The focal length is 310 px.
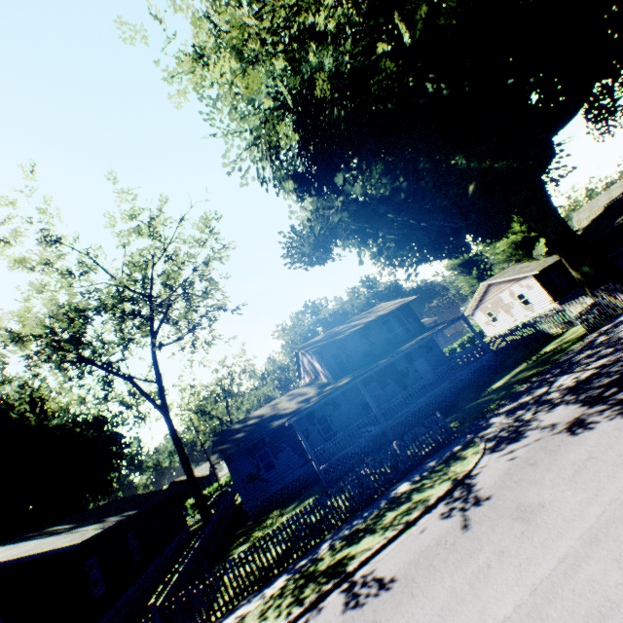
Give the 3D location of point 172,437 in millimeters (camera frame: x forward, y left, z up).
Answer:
(29250, 13025, -11837)

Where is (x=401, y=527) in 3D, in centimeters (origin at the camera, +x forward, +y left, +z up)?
(888, -257, -615)

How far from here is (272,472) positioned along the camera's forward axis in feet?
73.7

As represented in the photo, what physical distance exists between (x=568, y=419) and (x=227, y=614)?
12324 mm

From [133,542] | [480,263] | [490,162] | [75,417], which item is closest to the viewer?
[490,162]

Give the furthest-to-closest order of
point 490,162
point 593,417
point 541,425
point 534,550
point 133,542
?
point 133,542, point 490,162, point 541,425, point 593,417, point 534,550

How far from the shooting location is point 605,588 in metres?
4.34

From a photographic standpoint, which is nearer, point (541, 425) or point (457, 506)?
point (457, 506)

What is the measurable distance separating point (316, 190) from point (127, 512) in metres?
24.0

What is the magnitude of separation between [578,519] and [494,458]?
4274 millimetres

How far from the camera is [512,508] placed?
7.06 meters

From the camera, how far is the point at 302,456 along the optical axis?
76.0 feet

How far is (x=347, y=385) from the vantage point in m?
20.5

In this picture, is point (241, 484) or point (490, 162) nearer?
point (490, 162)

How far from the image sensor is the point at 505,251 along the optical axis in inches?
1544

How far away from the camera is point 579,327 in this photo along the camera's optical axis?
65.6 feet

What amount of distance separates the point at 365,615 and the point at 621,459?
6.27 m

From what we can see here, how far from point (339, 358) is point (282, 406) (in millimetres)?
6262

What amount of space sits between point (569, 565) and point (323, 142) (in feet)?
63.4

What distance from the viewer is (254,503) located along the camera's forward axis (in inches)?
853

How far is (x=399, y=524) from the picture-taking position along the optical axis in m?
9.11

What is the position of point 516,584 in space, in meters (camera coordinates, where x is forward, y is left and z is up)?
(5.19, -3.41, -4.55)

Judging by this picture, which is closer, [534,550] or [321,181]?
[534,550]
